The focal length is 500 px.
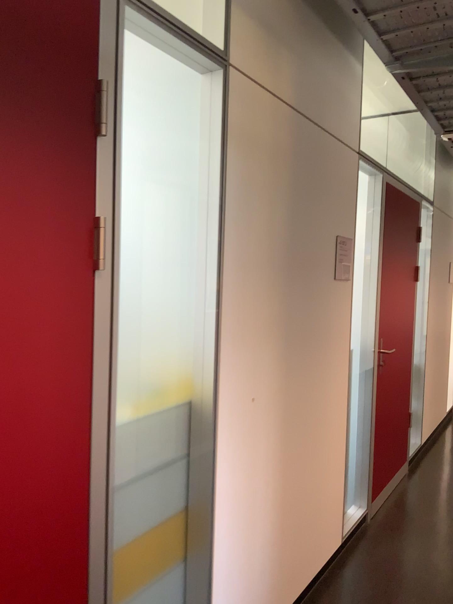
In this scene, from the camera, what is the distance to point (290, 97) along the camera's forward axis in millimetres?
1951

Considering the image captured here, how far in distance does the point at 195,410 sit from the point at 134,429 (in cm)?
25

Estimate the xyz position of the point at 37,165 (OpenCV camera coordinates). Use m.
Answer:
(-0.38, -0.27, 1.01)

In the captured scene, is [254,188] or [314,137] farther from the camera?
[314,137]

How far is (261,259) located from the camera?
5.98ft

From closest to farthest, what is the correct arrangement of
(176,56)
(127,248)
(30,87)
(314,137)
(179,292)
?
1. (30,87)
2. (127,248)
3. (176,56)
4. (179,292)
5. (314,137)

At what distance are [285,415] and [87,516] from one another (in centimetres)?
106

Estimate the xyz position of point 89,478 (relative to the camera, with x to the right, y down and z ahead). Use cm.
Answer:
(-32, 42, 117)

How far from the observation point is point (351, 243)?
2678 mm

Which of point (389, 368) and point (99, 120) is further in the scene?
point (389, 368)

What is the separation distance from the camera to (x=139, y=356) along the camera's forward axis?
145 centimetres

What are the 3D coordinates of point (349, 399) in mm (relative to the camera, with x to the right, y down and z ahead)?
(675, 546, 2791)

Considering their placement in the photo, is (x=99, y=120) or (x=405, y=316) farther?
(x=405, y=316)

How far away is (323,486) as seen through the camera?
2.50m

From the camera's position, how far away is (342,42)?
7.85 ft

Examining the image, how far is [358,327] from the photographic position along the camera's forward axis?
2.89m

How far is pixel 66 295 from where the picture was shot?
1.09 metres

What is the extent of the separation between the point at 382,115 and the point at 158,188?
369cm

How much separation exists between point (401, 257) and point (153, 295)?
2.66 metres

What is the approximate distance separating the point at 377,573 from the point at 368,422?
34.2 inches

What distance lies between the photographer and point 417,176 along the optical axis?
14.3ft

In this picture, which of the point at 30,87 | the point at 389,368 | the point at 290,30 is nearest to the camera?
the point at 30,87

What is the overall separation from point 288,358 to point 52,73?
1.38m
